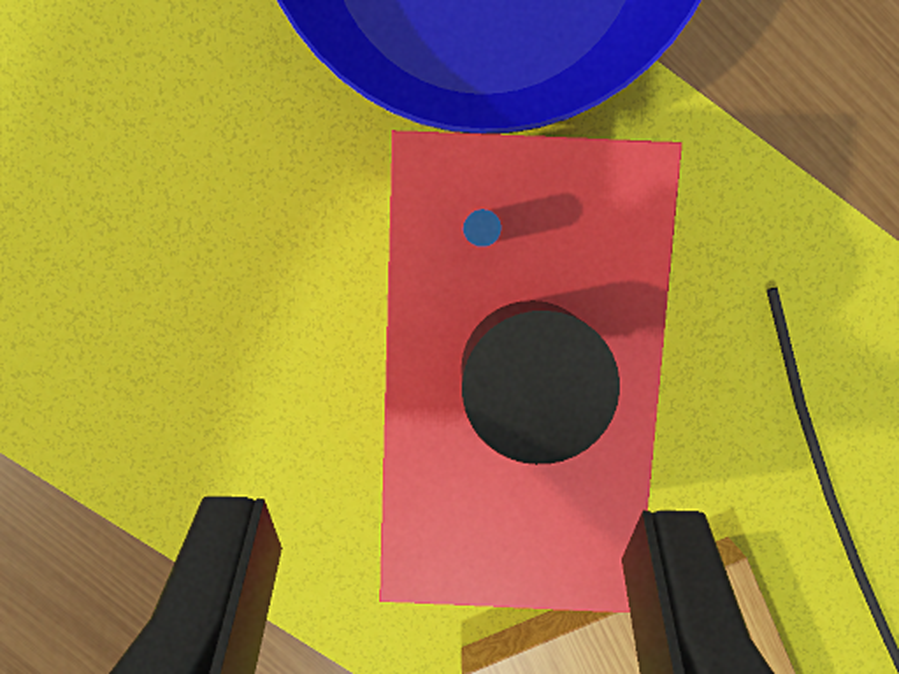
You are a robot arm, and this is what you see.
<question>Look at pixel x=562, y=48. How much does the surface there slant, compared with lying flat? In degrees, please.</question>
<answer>Approximately 0 degrees.</answer>
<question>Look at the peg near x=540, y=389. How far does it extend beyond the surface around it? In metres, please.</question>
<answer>Approximately 0.02 m.</answer>
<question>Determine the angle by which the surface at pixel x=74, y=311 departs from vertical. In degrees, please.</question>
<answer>Approximately 90 degrees.</answer>
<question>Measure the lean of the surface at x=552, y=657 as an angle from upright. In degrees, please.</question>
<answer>Approximately 90 degrees.</answer>
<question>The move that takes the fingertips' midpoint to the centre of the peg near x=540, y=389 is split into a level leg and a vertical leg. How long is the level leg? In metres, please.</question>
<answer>Approximately 0.03 m.</answer>
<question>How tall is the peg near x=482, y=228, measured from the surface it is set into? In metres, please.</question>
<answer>Approximately 0.02 m.</answer>
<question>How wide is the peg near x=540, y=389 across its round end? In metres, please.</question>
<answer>Approximately 0.03 m.</answer>
